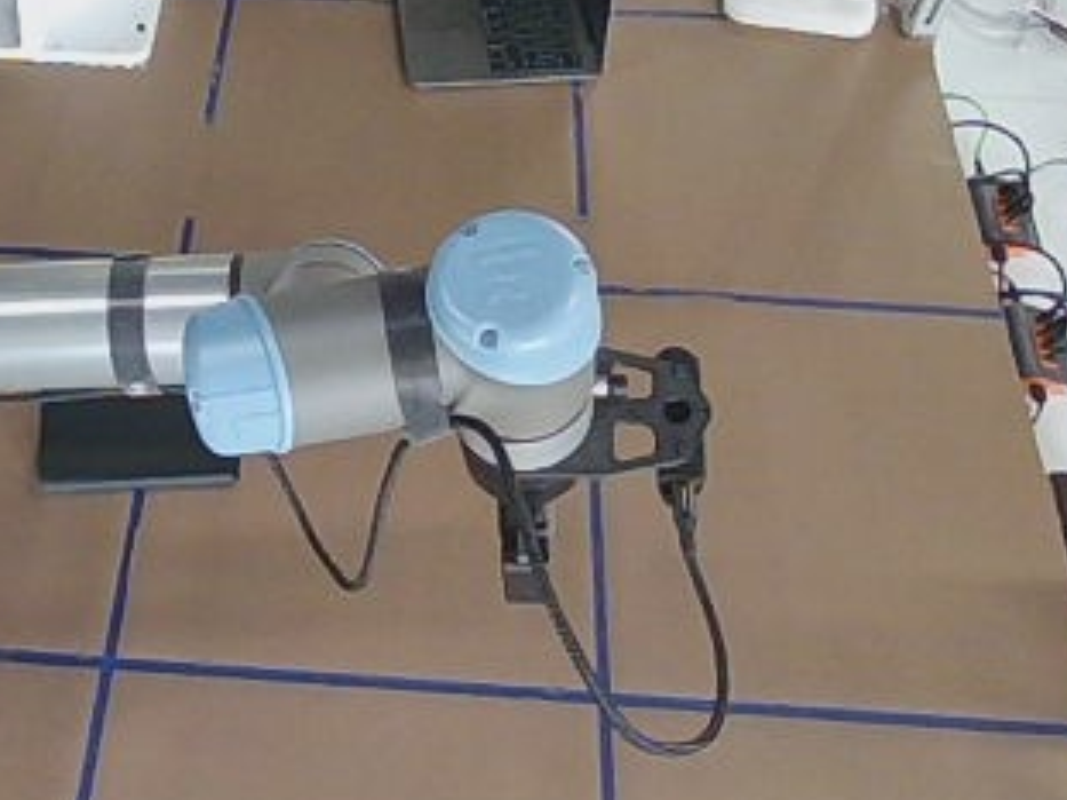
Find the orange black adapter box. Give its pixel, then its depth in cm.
(1006, 211), 137.6 cm
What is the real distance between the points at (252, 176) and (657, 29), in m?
0.51
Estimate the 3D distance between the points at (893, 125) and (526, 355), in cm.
98.7
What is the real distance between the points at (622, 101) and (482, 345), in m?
0.91
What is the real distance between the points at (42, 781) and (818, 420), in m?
0.73
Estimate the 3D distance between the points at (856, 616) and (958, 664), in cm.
8.5
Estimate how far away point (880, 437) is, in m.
1.14
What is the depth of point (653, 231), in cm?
127.9
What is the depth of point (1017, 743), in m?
0.98
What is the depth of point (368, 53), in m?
1.42
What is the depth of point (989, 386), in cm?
117.5
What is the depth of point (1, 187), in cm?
131.1
